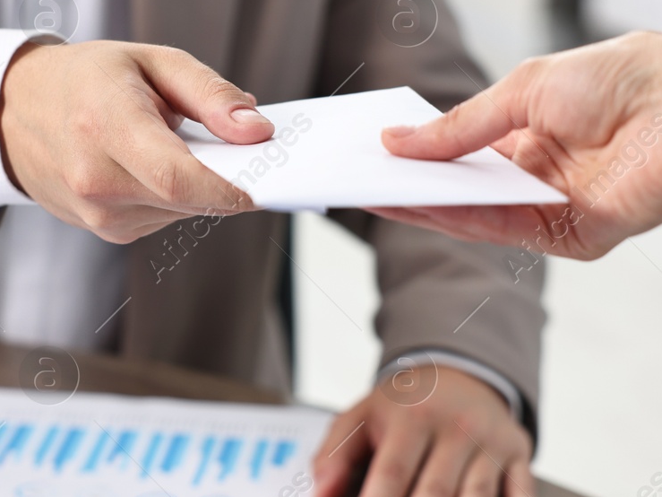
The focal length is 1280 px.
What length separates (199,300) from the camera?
1.27 metres

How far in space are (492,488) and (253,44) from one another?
1.75 feet

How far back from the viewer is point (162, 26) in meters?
1.17

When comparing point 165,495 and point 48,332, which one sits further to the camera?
point 48,332

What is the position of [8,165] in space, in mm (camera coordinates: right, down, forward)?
(-212, -54, 825)

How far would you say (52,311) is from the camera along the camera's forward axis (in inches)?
48.4

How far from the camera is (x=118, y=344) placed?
1.26 metres

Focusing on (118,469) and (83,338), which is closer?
(118,469)

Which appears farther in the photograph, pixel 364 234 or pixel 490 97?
pixel 364 234

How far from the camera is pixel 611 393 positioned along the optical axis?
2636 mm

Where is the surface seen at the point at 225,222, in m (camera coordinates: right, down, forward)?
(-0.10, -0.03, 1.26)

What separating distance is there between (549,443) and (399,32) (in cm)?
139

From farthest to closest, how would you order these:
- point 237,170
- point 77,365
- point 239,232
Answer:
point 239,232
point 77,365
point 237,170

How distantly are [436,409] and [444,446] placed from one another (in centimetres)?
4

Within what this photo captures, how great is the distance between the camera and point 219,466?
931 millimetres

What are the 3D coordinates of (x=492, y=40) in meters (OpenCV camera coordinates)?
(0.58, -0.75, 4.65)

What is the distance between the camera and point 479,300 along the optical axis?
104 cm

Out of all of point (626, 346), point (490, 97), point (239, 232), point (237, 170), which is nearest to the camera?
point (237, 170)

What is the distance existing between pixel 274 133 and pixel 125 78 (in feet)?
0.31

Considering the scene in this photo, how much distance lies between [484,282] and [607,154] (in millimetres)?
223

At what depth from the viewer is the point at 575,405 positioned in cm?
259

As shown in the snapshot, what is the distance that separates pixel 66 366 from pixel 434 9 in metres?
0.50

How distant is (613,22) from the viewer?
423cm
